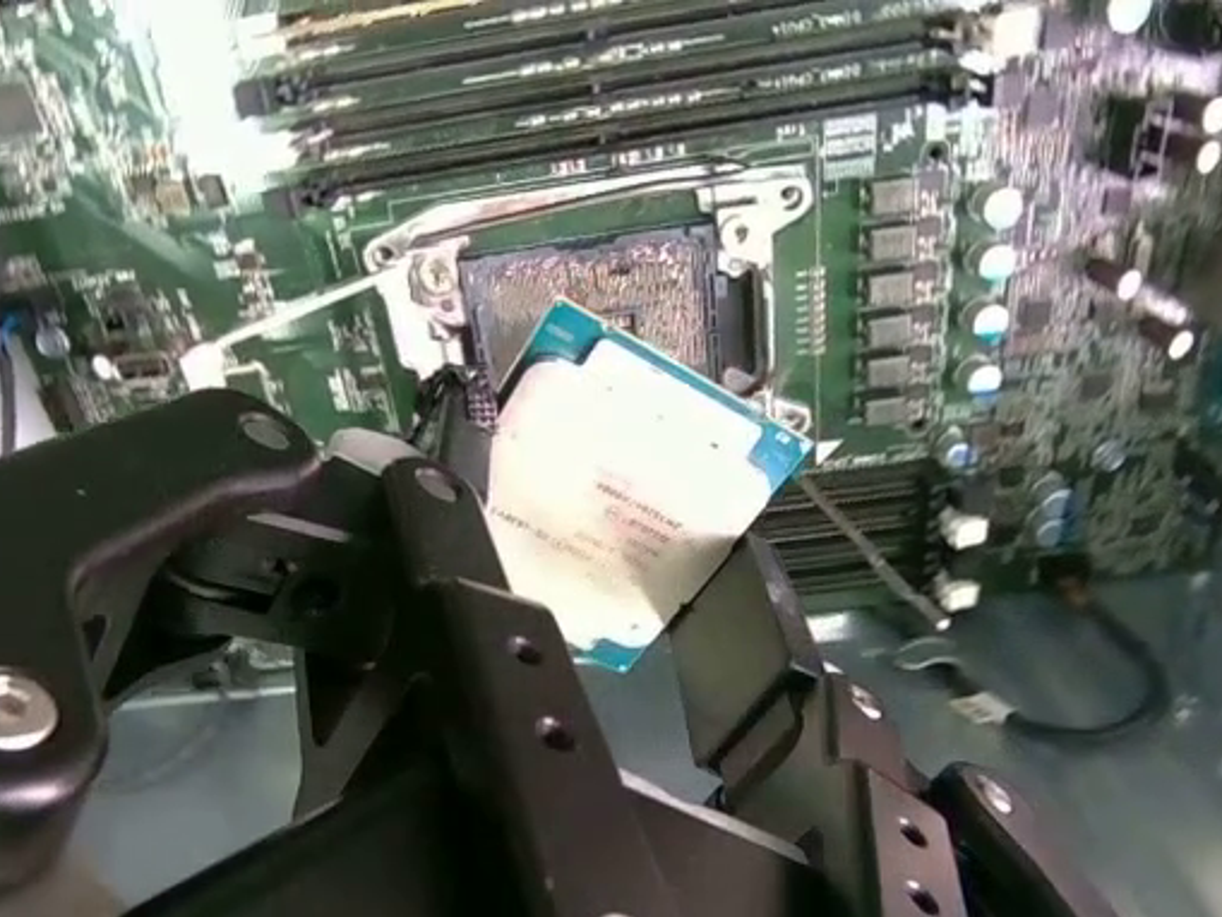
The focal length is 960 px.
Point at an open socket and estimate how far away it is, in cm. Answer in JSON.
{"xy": [596, 274], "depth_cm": 22.3}
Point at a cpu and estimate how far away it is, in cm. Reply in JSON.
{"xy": [630, 469], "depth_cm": 14.8}
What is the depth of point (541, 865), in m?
0.067
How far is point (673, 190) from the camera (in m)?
0.213
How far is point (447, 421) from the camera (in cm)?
13.7
